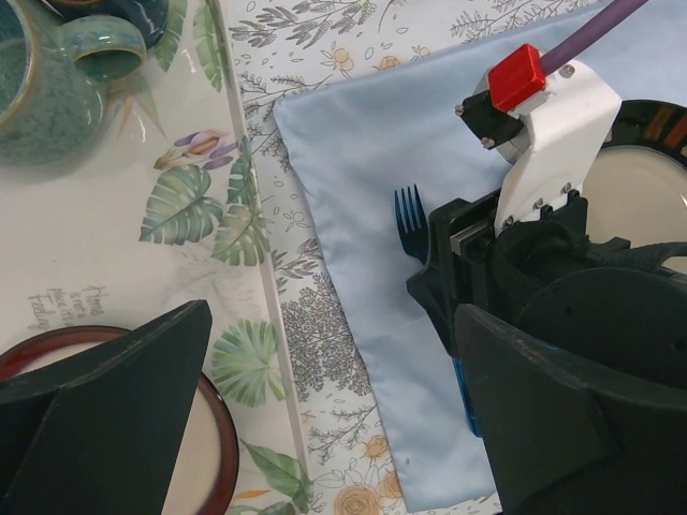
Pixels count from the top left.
Is the teal mug at (58, 67) rightward of where the gripper currently is?
no
What is the depth gap between the gripper fingertips and the blue fork at (411, 220), along the approach direction only (cm)? Leave out the unit.
15.3
Is the blue fork at (411, 220) left or right of the robot hand?
right
Tell me how far the end effector's fingertips are from the plate at (206, 472). Answer in cm. Leave out the unit.
25.3
Estimate the camera's range to the teal mug at (58, 67). Answer in cm. Leave out the unit.
23.1
